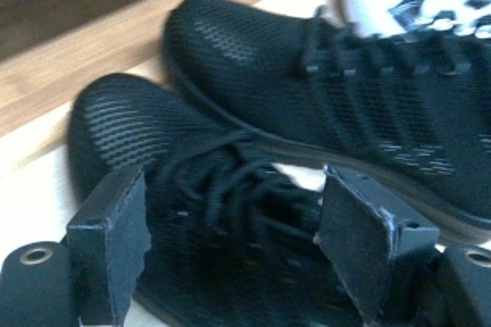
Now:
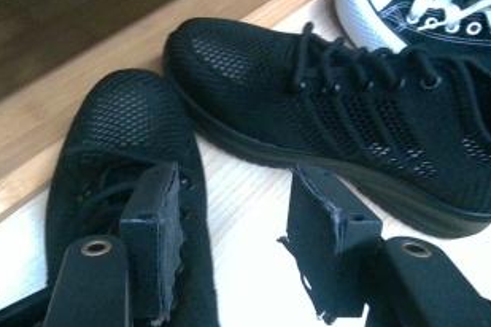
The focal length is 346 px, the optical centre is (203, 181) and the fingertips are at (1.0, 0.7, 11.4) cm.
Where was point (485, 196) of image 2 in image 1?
out of view
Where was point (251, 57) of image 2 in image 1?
[258, 38]
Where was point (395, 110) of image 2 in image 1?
[413, 99]
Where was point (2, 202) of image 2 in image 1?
out of view
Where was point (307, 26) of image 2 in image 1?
[316, 11]
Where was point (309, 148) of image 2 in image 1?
[314, 140]
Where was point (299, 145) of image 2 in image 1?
[304, 136]
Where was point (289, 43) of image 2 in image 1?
[298, 26]
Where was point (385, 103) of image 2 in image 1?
[402, 91]
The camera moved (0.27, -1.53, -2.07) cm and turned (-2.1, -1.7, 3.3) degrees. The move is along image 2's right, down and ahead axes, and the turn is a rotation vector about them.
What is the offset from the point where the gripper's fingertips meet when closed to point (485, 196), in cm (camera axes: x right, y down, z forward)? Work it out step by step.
Same point in image 1: out of view, so can't triangulate
Depth: about 21.3 cm
Right of the camera: about 17.6 cm
Down from the camera: about 0.9 cm
From the fingertips = (right, down, depth) - fingertips = (17.6, 0.9, 21.3) - (1.0, 0.7, 11.4) = (16.6, 0.2, 9.9) cm
Between the fingers? no
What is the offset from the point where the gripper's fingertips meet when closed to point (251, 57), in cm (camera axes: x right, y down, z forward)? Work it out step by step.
Same point in image 1: (258, 38)
Lens distortion: small
With the camera's turn undone = (258, 38) rotated by (2.1, 1.7, -3.3) degrees = (261, 19)
Shift in y = 19 - 57 = -38 px
Pixels from centre = 19 - 181 = -162 px
Depth = (focal length * move down - pixels from centre * move ahead) / shift = (346 * (-1.53) - (-162) * (-2.07)) / (-38) = (-529.38 - 335.34) / (-38) = -864.72 / (-38) = 22.8 cm
Right of the camera = (x - centre x) * depth / focal length = (251 - 203) * 22.8 / 346 = 3.2 cm
Down from the camera = (y - centre y) * depth / focal length = (57 - 181) * 22.8 / 346 = -8.2 cm
From the fingertips = (right, down, depth) - fingertips = (3.2, -8.2, 22.8) - (1.0, 0.7, 11.4) = (2.2, -8.9, 11.4) cm
Between the fingers? no
